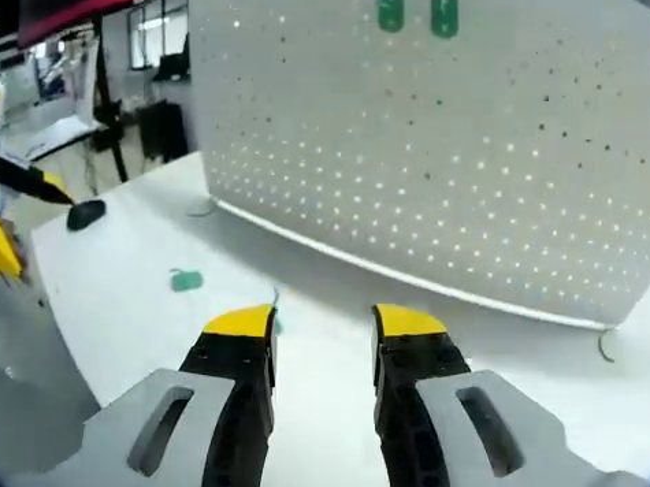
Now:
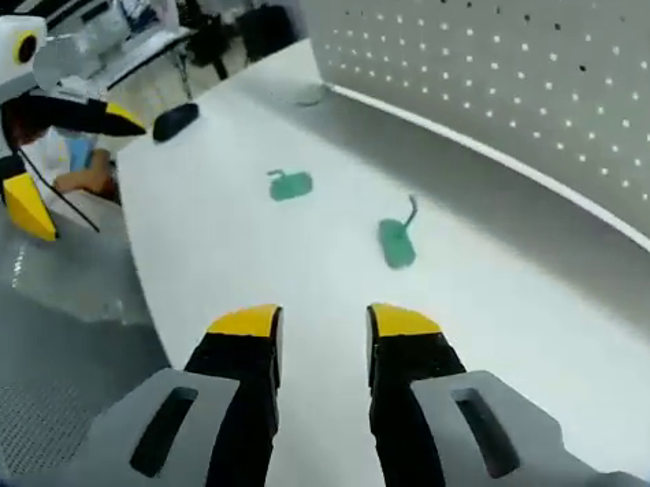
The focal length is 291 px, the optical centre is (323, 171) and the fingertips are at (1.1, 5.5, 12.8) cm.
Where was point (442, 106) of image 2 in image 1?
[303, 222]
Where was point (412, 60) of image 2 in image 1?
[280, 188]
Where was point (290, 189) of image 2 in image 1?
[186, 283]
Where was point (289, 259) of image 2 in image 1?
[189, 334]
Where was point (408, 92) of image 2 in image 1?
[276, 211]
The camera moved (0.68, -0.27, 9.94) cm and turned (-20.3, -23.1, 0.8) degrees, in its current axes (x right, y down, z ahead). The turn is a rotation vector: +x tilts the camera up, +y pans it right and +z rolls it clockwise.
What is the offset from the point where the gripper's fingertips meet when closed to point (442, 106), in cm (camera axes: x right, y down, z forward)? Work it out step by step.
Same point in image 1: (303, 222)
Lens distortion: too large to triangulate
Depth ≈ 28.9 cm
Right of the camera ≈ 12.8 cm
Down from the camera ≈ -7.1 cm
From the fingertips = (right, down, depth) - fingertips = (12.8, -7.1, 28.9) - (1.1, 5.5, 12.8) = (11.7, -12.6, 16.1) cm
If I closed now, would that point be between the fingertips? no
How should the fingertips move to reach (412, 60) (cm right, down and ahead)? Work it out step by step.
Same point in image 1: (280, 188)
Lens distortion: too large to triangulate
Depth ≈ 28.2 cm
Right of the camera ≈ 9.4 cm
Down from the camera ≈ -11.7 cm
From the fingertips = (right, down, depth) - fingertips = (9.4, -11.7, 28.2) - (1.1, 5.5, 12.8) = (8.3, -17.2, 15.4) cm
If I closed now, would that point be between the fingertips? no
